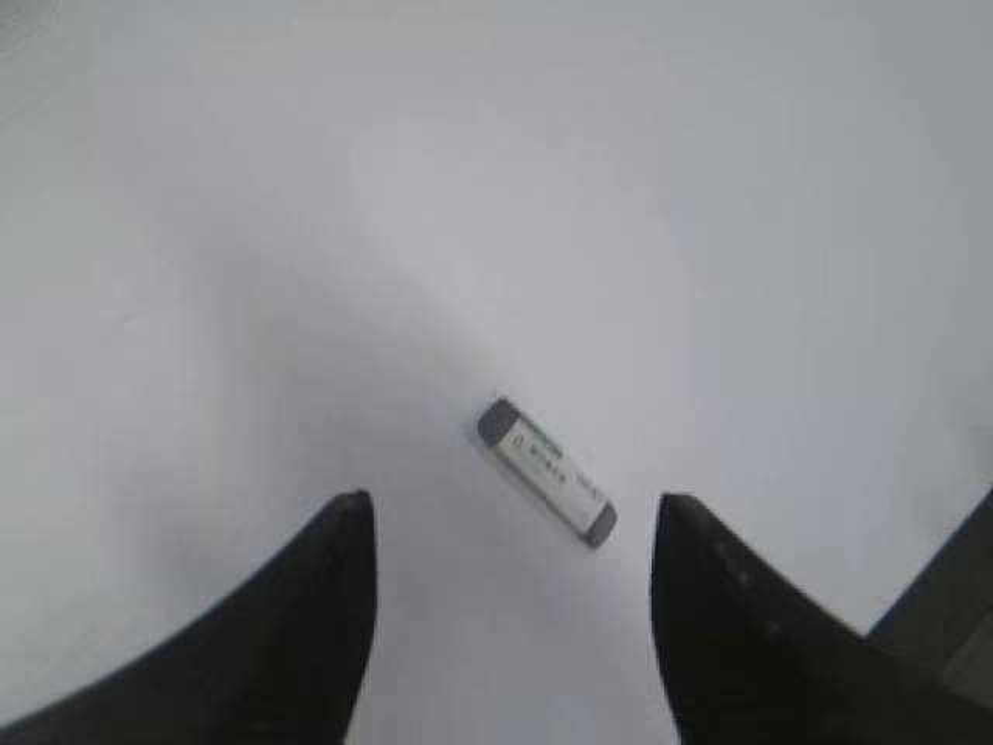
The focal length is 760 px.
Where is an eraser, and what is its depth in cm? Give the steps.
Position in the image: (545, 472)
Edge pixels: (486, 409), (610, 533)
Apparent size = sqrt((610 - 486)^2 + (533 - 409)^2) = 175 px
Real size ≈ 6.5 cm
Distance from the camera = focal length * real size / apparent size = 760 * 6.5 / 175 = 28.2 cm
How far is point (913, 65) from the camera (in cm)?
38.1
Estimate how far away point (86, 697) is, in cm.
6.7
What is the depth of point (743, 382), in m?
0.316
